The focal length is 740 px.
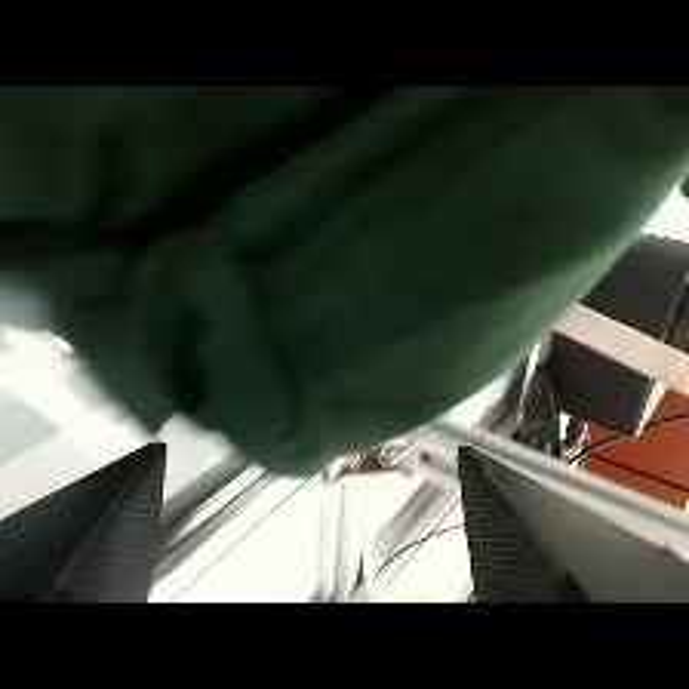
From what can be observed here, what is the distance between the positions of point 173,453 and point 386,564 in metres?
0.232

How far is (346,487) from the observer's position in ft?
1.140

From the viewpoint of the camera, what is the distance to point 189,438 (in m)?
0.235

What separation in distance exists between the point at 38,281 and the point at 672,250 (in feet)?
1.385

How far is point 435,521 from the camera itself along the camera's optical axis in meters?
0.480

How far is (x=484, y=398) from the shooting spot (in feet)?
1.574

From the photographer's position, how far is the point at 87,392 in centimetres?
19.3

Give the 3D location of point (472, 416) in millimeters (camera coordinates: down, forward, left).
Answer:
(38, 470, -96)

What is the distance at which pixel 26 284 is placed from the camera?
16.1 centimetres

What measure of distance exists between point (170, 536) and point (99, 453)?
5.3 centimetres

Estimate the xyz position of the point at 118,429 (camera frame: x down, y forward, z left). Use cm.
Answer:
(2.0, 20.7, 5.7)

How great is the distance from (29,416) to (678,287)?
414 mm

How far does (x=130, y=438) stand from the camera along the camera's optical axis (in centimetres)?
21.3

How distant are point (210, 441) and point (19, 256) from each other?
0.345 feet

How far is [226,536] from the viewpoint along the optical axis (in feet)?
0.897

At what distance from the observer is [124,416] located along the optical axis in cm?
20.6

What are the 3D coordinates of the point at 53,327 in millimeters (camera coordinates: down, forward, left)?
(-7, 176, 64)
